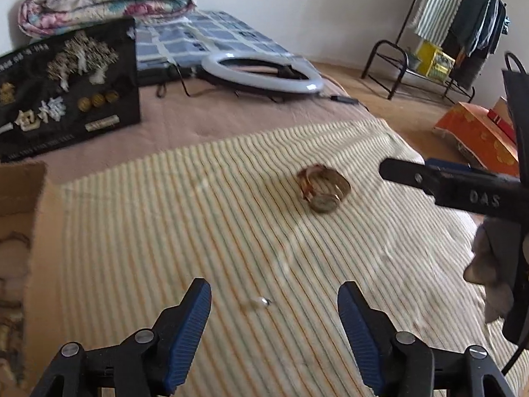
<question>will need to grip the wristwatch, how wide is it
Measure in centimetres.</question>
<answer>5.6 cm</answer>
